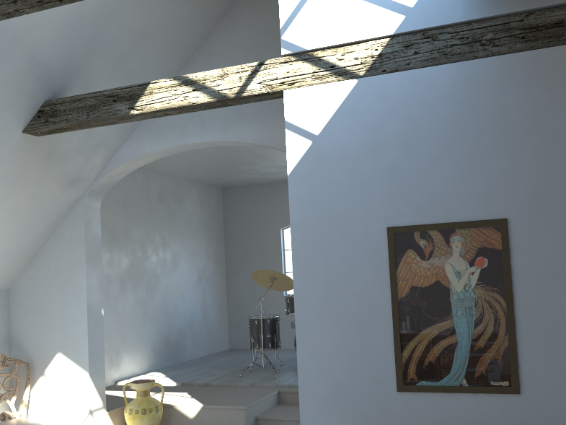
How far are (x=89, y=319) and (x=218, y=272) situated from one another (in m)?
4.98

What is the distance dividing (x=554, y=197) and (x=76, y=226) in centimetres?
471

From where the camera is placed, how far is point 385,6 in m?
4.24

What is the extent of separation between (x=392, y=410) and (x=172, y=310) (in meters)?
6.34

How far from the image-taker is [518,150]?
12.7 feet

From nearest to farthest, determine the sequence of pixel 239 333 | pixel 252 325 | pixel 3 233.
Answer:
pixel 3 233, pixel 252 325, pixel 239 333

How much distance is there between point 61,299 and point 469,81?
184 inches

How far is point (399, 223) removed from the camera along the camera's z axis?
410cm

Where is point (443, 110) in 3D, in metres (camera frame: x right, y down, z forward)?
(1.02, -0.65, 4.05)

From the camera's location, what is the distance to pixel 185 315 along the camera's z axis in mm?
10242

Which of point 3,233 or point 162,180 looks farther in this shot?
point 162,180

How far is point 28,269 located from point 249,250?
5171 millimetres

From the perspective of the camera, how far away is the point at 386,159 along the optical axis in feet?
13.7

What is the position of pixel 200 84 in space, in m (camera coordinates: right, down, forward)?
(-0.60, -0.94, 4.74)

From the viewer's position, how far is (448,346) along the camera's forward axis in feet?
12.9

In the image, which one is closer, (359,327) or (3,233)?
(359,327)

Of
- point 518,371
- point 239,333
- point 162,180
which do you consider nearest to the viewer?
point 518,371

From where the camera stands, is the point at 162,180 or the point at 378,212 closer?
the point at 378,212

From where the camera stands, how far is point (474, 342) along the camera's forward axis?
153 inches

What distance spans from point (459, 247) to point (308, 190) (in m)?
1.07

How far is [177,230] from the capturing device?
33.5 feet

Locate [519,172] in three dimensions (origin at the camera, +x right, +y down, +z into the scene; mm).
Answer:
(1426, -243, 3855)

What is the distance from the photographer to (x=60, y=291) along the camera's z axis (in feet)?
21.8
